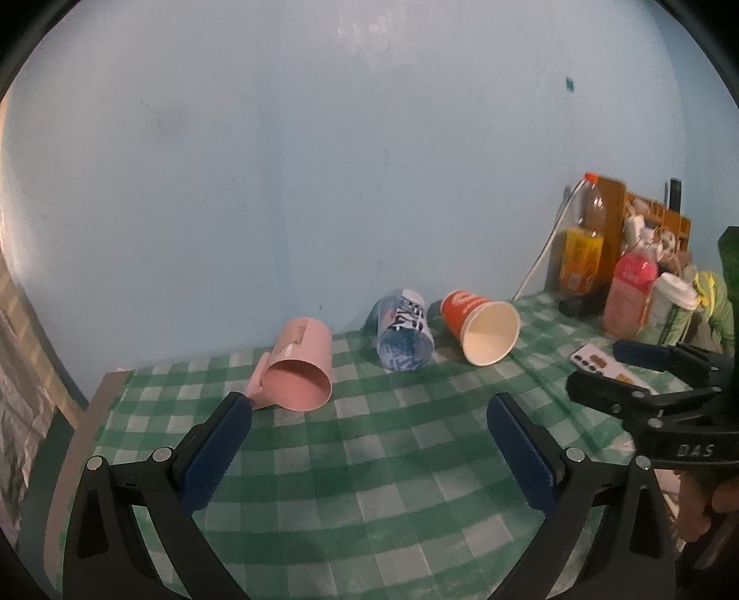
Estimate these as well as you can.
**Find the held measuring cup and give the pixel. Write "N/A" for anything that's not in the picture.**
N/A

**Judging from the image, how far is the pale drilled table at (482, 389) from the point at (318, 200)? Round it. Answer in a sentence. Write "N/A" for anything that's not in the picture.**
N/A

**Depth of the point at (591, 265) from the viewer? Round it. Answer in a sentence.**
In camera coordinates, the point at (591, 265) has a depth of 42 cm.

**I'd like the distance from the camera to the orange paper cup. Round it. Answer in a sentence. Write "N/A" for anything that's not in the picture.**
The z-distance from the camera to the orange paper cup is 38 cm.

**The blue-and-white cup is how far from the camera? Round it. Answer in a sentence. Write "N/A" for anything that's not in the picture.**
From the lens, the blue-and-white cup is about 32 cm away.

